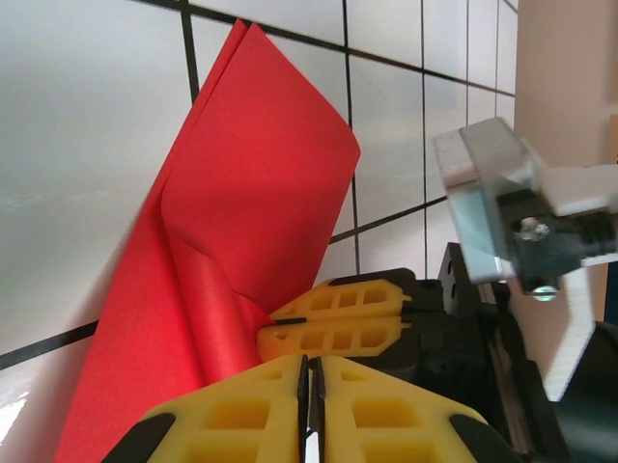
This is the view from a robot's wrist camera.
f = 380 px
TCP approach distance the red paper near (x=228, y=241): 68 mm.
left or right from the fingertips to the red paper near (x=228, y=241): Left.
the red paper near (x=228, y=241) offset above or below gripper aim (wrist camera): Up by 1 mm.
